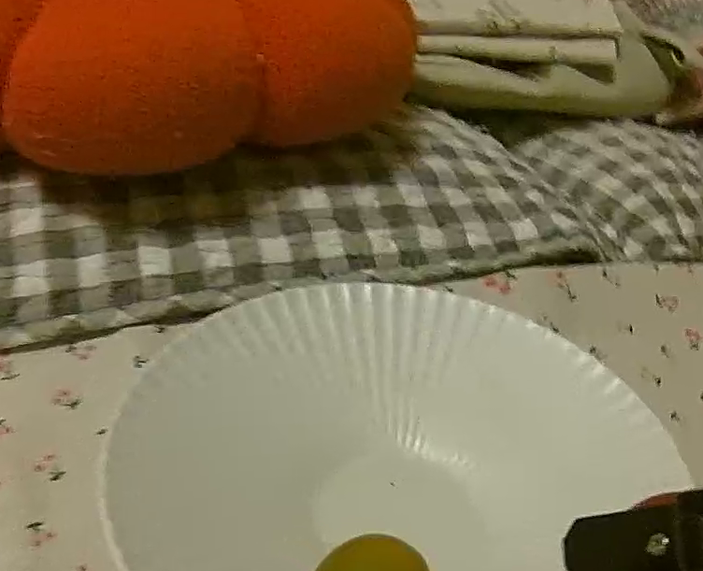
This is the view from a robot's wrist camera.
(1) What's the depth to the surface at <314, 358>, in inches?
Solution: Around 11.6 inches
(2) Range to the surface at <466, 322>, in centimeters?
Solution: Around 31.1 centimeters
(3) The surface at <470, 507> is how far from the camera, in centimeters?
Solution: Around 26.0 centimeters
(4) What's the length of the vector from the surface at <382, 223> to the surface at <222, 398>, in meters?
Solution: Around 0.163 meters
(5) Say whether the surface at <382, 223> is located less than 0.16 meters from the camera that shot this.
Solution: No
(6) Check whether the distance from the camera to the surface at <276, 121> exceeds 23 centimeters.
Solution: Yes
